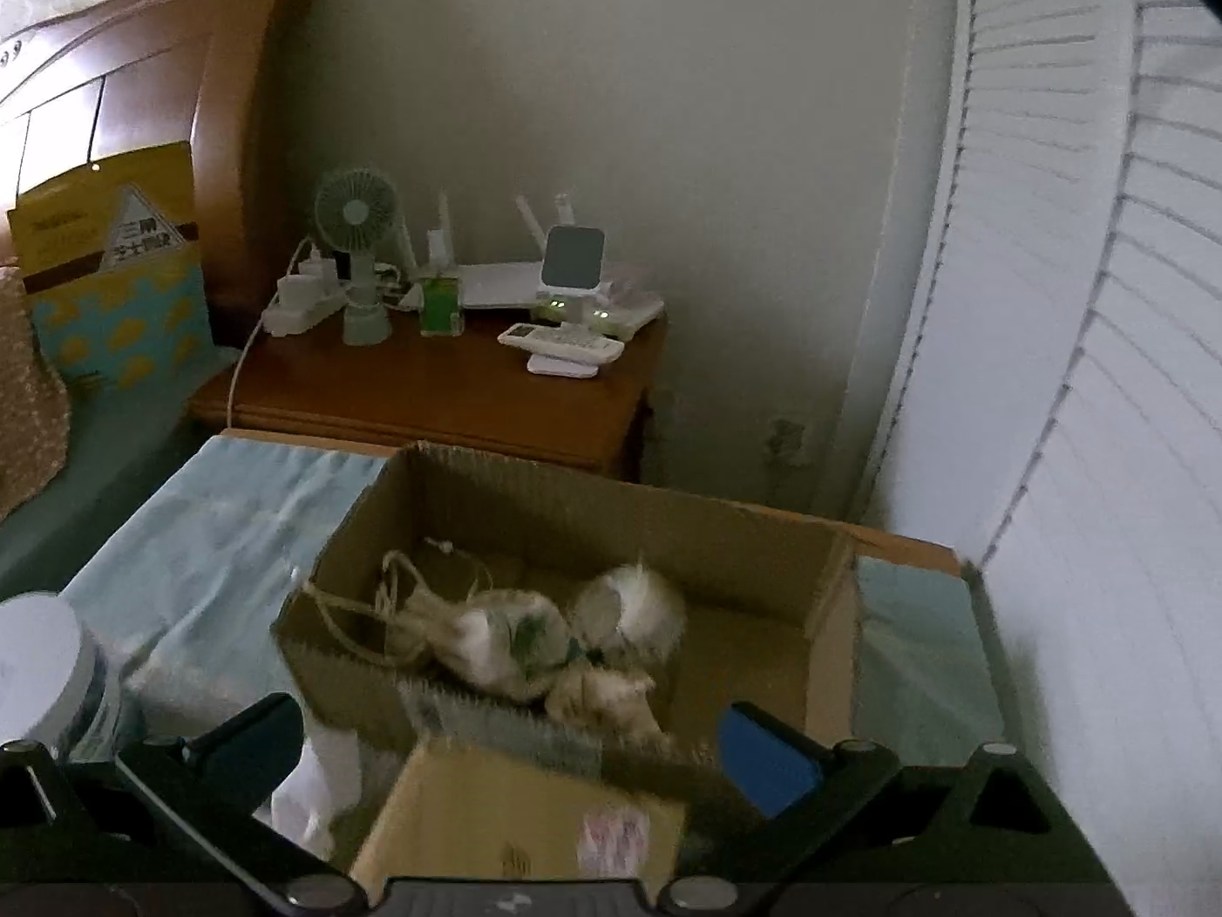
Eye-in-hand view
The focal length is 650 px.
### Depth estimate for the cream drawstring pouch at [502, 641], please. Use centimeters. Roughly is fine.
Approximately 26cm.

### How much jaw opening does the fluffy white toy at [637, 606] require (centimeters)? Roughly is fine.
Approximately 6cm.

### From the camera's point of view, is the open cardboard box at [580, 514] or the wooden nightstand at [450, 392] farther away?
The wooden nightstand.

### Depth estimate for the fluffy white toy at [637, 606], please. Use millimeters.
Approximately 288mm.

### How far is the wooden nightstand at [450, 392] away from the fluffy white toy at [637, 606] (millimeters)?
Approximately 405mm.

